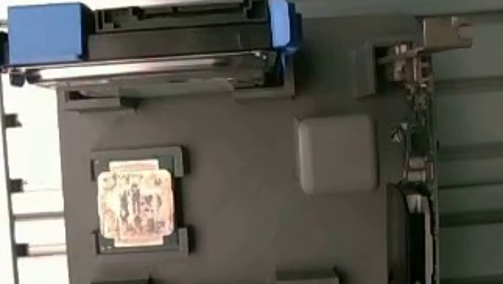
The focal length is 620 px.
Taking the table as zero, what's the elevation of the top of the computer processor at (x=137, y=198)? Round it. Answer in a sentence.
Measured up from the table, the highest point of the computer processor at (x=137, y=198) is at 2 centimetres.
